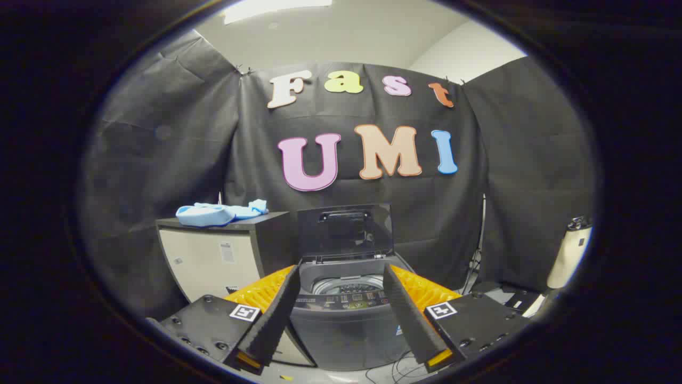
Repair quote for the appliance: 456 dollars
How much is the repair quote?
456 dollars

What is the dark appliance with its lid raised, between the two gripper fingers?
It is a top-loading washing machine.

Checking: how far is the washing machine located at column 346, row 319 from my camera right now?
29.6 cm

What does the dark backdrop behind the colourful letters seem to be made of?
Black fabric

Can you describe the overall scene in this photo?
A fisheye view shows a room corner draped in black, with colourful letters spelling "Fast UMI" on the backdrop. Below them is a dark top-loading washing machine with its lid open, next to a cabinet with a light blue item on top. Two gripper fingers with orange parts reach in from the bottom of the view.

